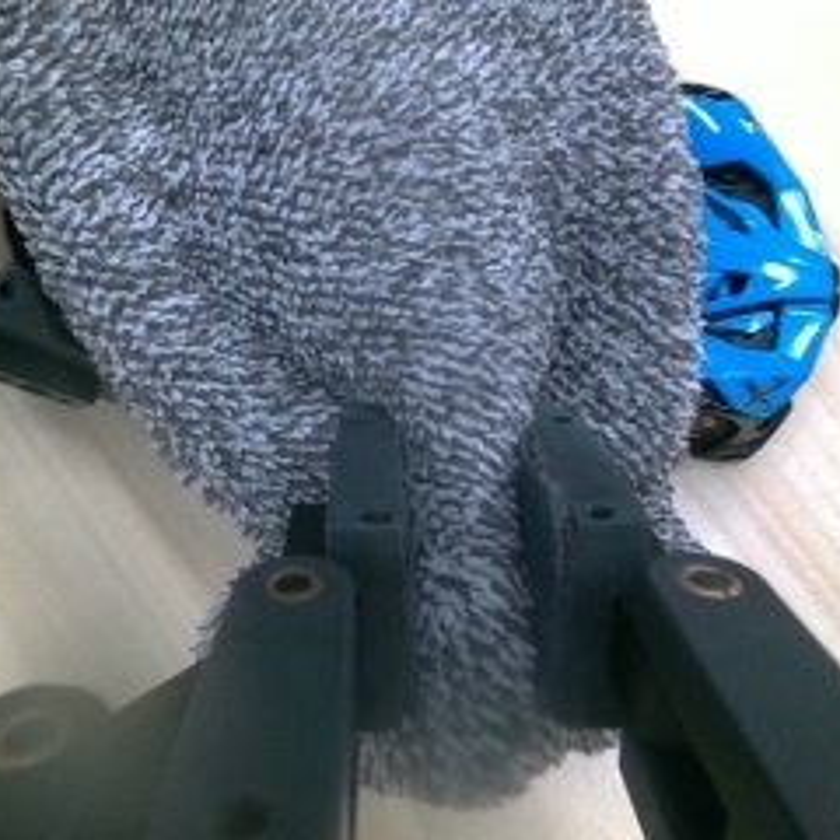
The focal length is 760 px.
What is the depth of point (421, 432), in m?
0.088
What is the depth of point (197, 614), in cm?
13.8
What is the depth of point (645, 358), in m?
0.097
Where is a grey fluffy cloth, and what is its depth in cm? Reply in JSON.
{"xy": [355, 197], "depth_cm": 9.2}
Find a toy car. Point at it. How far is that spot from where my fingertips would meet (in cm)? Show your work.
Where the fingertips would meet: pixel (447, 463), depth ≈ 11.2 cm
Toy car: pixel (771, 278), depth ≈ 13.9 cm
Ahead = object depth - fingertip depth = 13.9 - 11.2 = 2.7 cm
Right of the fingertips ≈ 6.2 cm
Down from the fingertips ≈ -3.2 cm
Straight-line distance = sqrt(ahead^2 + right^2 + down^2) = sqrt(2.7^2 + 6.2^2 + (-3.2)^2) = 7.5 cm
